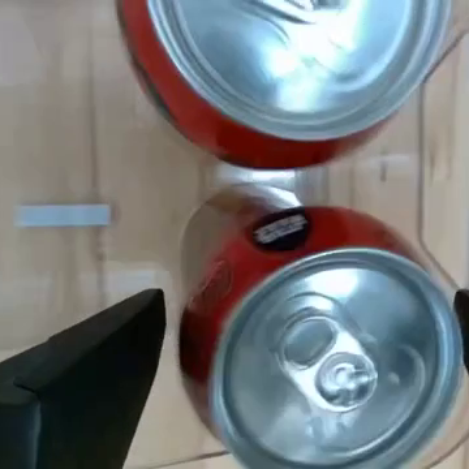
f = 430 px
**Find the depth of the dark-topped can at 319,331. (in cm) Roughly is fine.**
8

